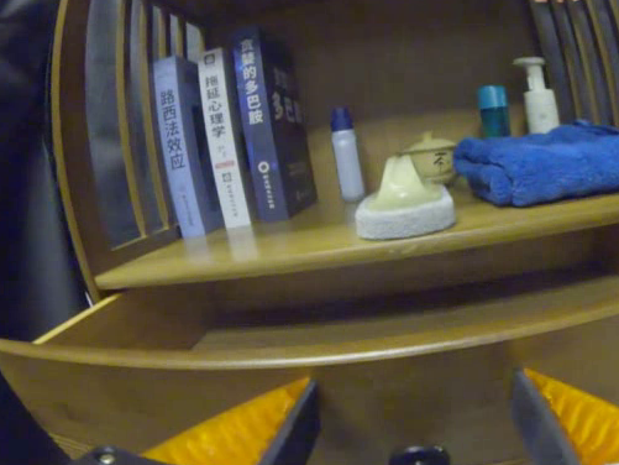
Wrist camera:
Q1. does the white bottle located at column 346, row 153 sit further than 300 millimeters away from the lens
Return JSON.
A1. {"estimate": true}

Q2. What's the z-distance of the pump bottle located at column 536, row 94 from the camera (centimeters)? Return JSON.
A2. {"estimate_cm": 45.6}

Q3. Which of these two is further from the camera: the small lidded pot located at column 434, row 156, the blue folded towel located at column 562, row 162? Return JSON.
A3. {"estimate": "small lidded pot"}

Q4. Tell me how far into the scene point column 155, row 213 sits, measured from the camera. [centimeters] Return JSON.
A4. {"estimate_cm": 45.5}

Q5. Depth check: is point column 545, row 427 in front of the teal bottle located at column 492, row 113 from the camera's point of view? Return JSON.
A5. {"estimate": true}

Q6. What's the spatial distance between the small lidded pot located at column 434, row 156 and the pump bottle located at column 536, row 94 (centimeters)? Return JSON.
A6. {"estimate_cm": 18.5}

